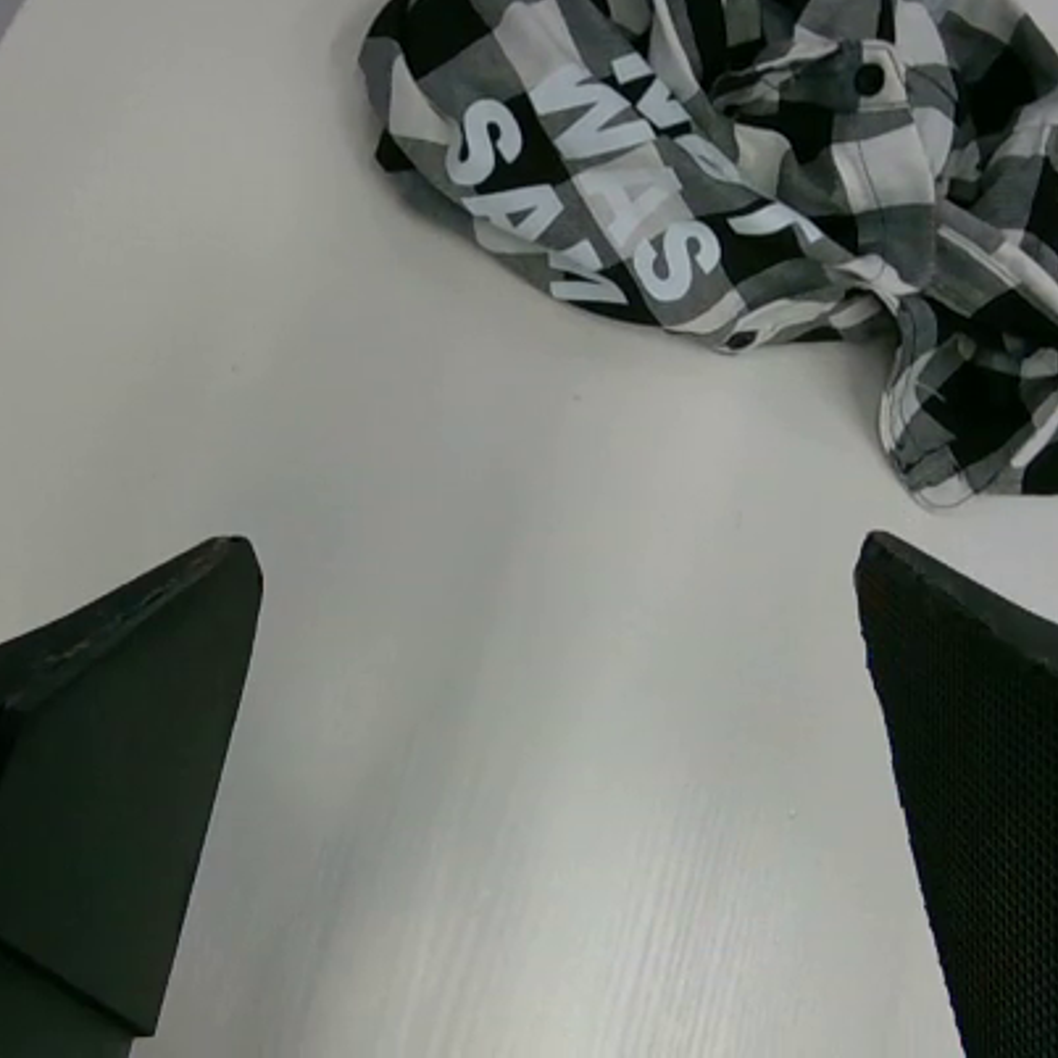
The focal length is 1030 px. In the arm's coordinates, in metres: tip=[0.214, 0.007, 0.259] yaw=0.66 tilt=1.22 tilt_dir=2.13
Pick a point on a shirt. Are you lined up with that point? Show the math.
Shirt: pixel (740, 125)
Spot straight below the gripper: (370, 695)
Gap right in the image ≈ 0.137 m
Gap up in the image ≈ 0.235 m
Image right, in the arm's axes = (cos(yaw), sin(yaw)) = (cos(0.66), sin(0.66)) = (0.790, 0.613)
Image up, in the arm's axes = (-sin(yaw), cos(yaw)) = (-0.613, 0.790)
Move = gap right * image right + gap up * image up = 0.137 * (0.790, 0.613) + 0.235 * (-0.613, 0.790) = (-0.036, 0.270) m
New position = tip + move = (0.214, 0.007) + (-0.036, 0.270) = (0.178, 0.277) m
Distance to move = sqrt((-0.036)^2 + 0.270^2) = 0.272 m
Lined up (within 0.02 m)? 0.272 >= 0.02, so no
